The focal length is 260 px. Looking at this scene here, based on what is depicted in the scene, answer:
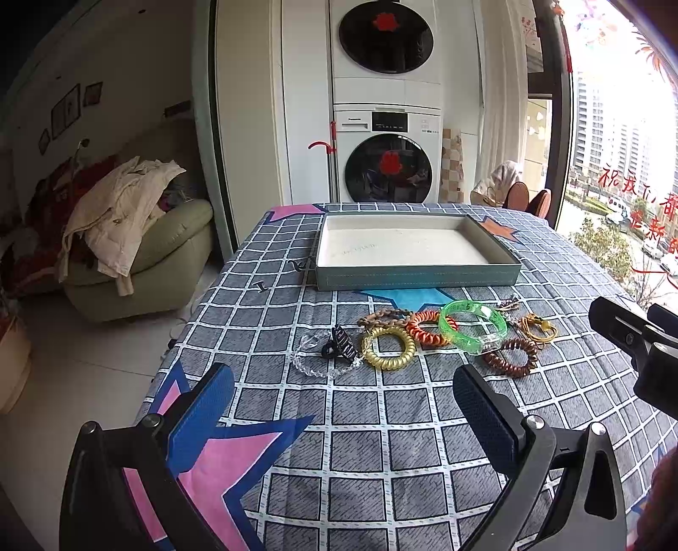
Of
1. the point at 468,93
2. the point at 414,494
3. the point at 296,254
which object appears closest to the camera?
the point at 414,494

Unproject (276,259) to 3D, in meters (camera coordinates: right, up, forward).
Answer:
(-0.106, 0.050, 0.417)

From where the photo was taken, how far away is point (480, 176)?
1.21 meters

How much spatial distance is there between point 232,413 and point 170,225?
95.3 centimetres

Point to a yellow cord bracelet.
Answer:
(537, 327)

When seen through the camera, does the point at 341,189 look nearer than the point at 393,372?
No

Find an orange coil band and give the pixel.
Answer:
(426, 327)

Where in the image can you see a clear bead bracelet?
(315, 360)

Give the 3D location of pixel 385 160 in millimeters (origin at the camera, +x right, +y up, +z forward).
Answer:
(236, 706, 1287)

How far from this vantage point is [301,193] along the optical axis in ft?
4.67

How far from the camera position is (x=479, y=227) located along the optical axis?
1.425 feet

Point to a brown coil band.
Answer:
(509, 358)

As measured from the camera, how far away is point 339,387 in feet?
0.71

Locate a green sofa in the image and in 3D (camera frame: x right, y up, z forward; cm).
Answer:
[148,254], at (-77.6, 14.3, 83.8)

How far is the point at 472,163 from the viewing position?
1.39m

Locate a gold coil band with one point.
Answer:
[389, 347]

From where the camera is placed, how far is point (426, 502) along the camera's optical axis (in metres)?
0.13

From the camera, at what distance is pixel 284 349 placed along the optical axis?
253 millimetres

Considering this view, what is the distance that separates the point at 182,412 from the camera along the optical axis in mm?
68

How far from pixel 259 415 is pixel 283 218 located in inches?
18.78

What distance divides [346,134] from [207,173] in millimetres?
735

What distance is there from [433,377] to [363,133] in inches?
52.79

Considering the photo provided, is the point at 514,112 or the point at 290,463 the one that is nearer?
the point at 290,463
